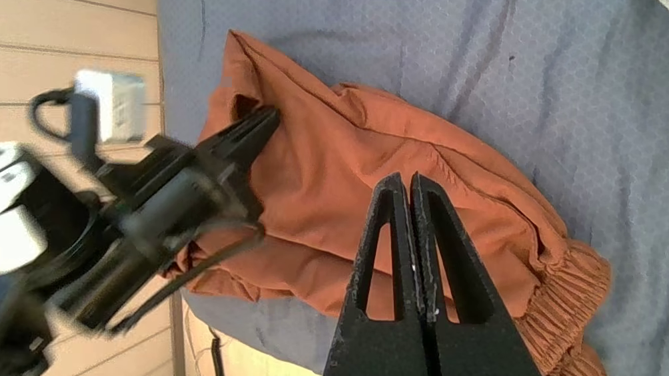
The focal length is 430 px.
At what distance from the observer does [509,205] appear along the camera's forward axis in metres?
0.30

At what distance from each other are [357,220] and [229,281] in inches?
7.02

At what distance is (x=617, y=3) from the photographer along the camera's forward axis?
273 mm

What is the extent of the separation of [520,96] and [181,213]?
260 mm

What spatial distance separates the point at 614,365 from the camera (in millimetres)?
302

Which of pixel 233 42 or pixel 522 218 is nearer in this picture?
pixel 522 218

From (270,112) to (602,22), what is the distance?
25.6 cm

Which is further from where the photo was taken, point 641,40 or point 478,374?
point 641,40

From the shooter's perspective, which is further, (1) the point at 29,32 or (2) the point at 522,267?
(1) the point at 29,32

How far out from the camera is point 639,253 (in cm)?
28.6

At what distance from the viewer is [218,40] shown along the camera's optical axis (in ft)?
1.51

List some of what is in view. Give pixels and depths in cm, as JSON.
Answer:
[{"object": "garment", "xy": [344, 176], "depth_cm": 37.4}]

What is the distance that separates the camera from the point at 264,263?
0.41 metres

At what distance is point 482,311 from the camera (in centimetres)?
8.3

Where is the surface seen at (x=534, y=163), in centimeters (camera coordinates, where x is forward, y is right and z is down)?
(31.9, 15.4, -1.9)

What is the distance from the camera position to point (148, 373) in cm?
152.4

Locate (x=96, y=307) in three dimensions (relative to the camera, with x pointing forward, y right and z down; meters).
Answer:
(0.280, -0.148, 0.075)

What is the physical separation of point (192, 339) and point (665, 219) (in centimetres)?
164.0
